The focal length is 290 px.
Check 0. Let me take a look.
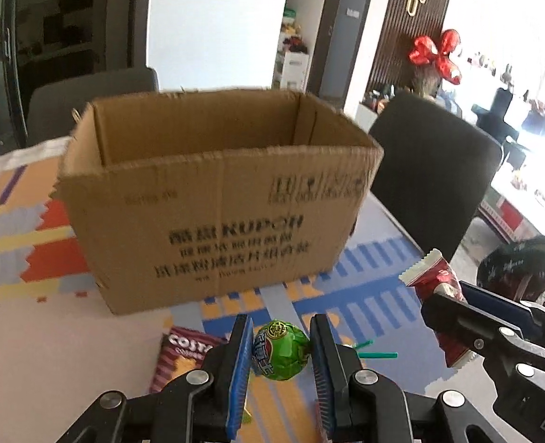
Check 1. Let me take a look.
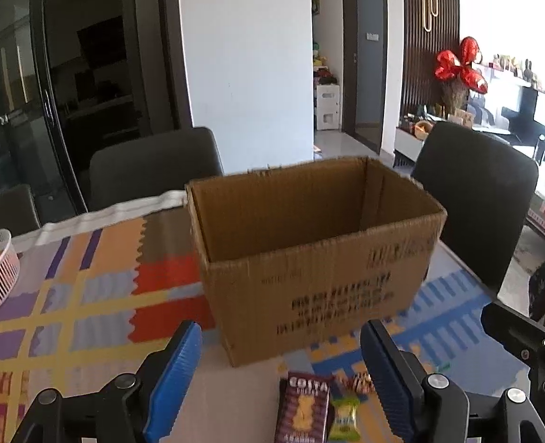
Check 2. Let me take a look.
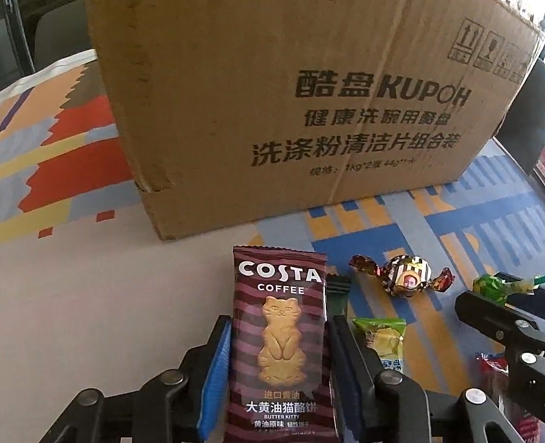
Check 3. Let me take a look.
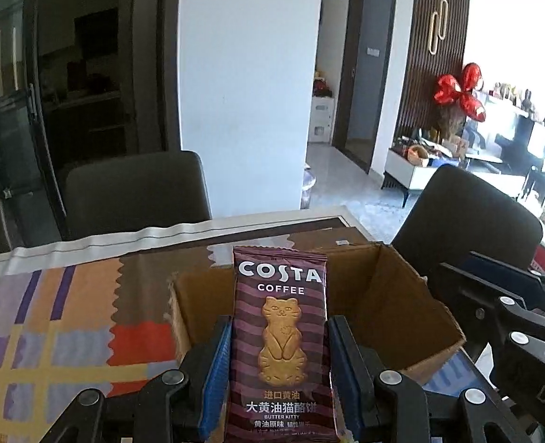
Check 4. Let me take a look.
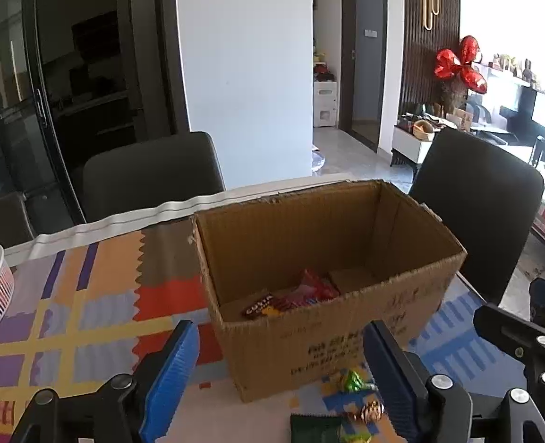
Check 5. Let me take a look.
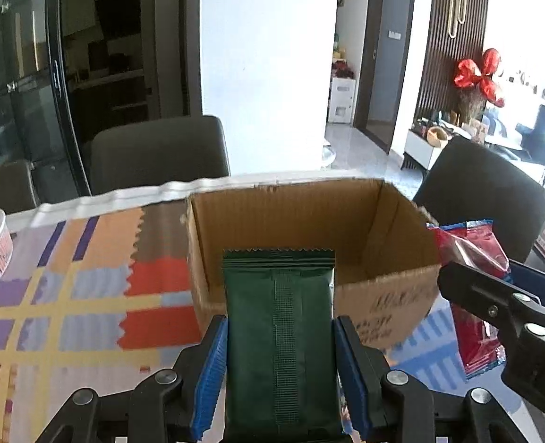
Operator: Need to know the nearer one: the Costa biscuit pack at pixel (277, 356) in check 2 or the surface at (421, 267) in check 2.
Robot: the Costa biscuit pack at pixel (277, 356) in check 2
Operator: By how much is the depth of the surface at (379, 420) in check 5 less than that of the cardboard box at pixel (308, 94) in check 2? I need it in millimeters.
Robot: 46 mm
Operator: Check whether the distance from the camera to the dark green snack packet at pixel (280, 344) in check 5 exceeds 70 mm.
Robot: yes
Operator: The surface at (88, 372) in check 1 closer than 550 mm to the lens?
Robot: yes
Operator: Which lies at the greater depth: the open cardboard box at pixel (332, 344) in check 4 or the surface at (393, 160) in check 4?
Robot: the surface at (393, 160) in check 4
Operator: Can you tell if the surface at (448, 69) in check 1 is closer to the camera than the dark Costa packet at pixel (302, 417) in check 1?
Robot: no
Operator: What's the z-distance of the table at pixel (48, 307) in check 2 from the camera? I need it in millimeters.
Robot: 126 mm
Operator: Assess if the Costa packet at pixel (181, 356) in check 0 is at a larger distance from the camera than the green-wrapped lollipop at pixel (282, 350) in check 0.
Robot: yes
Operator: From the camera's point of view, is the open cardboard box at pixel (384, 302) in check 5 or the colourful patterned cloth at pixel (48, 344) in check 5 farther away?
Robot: the colourful patterned cloth
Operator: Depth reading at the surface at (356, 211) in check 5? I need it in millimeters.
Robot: 348 mm
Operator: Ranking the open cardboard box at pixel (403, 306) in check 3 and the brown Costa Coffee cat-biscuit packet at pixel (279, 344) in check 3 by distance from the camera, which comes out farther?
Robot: the open cardboard box
